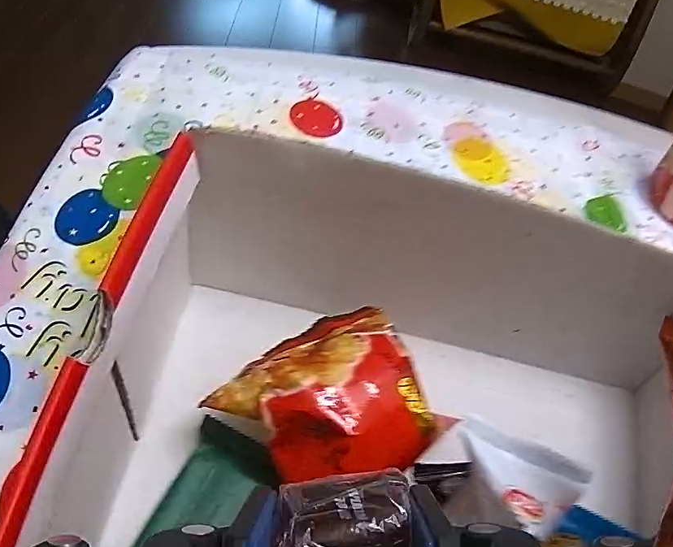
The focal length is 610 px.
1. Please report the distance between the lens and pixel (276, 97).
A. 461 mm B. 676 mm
A
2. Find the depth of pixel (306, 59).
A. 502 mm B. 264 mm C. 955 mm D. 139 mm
A
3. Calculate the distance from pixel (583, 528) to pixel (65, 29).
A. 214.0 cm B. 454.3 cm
A
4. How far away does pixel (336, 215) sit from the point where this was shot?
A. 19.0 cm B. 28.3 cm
B
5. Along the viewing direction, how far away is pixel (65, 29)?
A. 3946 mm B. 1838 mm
B
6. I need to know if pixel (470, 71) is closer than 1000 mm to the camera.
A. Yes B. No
B
